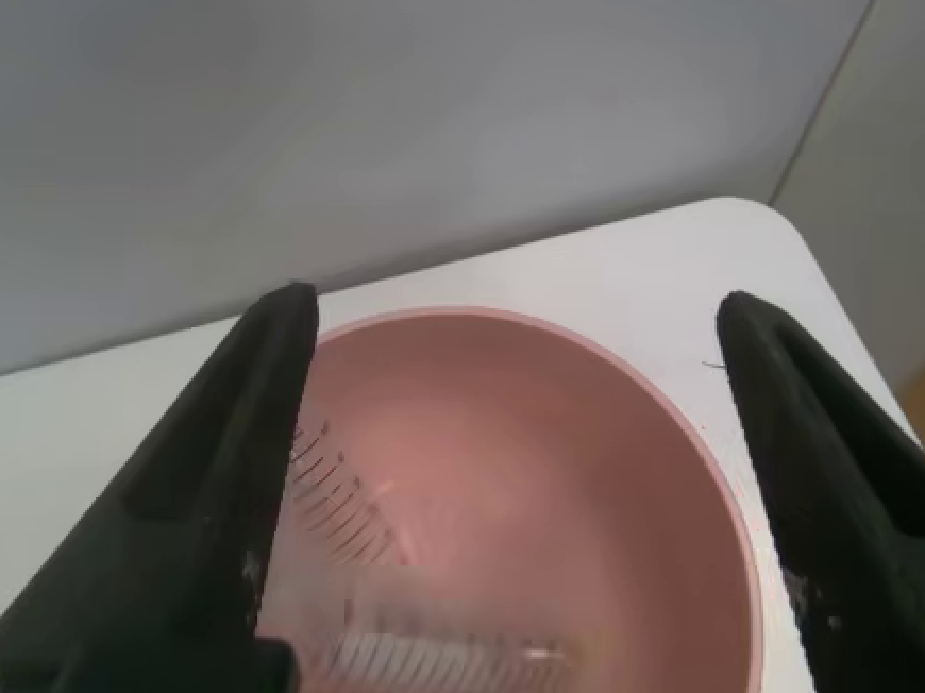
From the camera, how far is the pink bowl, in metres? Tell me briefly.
0.223 m or so.
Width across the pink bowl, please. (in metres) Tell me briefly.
I'd put it at 0.131 m.
